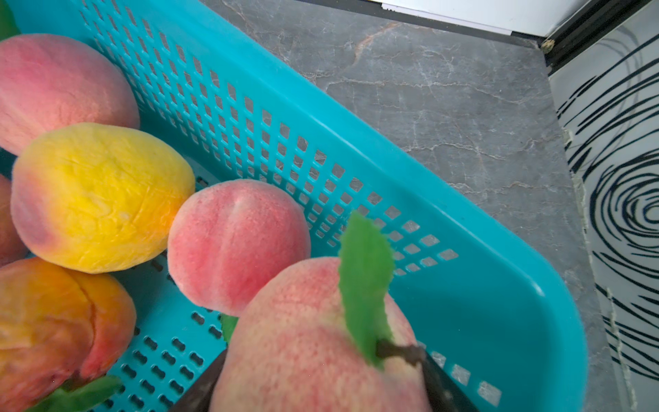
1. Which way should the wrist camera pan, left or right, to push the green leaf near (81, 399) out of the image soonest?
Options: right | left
right
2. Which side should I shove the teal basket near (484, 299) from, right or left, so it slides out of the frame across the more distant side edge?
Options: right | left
right
